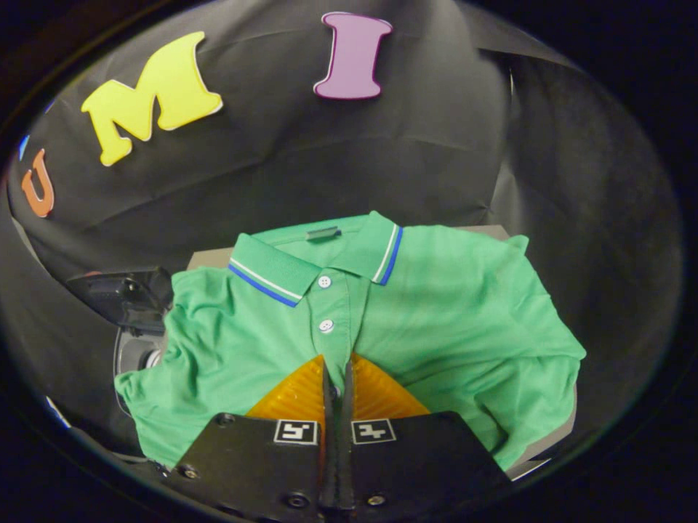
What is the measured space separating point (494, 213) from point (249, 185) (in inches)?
24.95

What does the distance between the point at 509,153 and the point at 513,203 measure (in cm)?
14.6

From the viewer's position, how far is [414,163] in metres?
0.50

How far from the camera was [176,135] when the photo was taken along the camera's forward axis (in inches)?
13.17

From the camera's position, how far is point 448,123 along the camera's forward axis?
1.330 feet

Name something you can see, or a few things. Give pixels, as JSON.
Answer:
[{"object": "washing machine", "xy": [134, 342]}, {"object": "grey table", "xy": [209, 256]}, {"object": "green polo shirt", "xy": [450, 319]}]

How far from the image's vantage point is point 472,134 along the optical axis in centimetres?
40.6

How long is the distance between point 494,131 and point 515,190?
172 millimetres

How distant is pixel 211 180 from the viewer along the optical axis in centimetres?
46.5

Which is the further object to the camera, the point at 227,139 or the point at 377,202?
the point at 377,202

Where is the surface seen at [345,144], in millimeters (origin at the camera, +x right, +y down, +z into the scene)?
(-5, -307, 474)

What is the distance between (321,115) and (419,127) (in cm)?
22.2

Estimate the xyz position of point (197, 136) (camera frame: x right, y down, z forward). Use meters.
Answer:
(-0.333, -0.323, 0.362)

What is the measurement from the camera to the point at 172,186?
434mm

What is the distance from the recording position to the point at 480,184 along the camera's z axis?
505 mm

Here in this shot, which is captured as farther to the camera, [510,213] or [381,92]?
[510,213]

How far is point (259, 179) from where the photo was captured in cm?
50.1

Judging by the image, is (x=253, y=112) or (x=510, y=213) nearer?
(x=253, y=112)
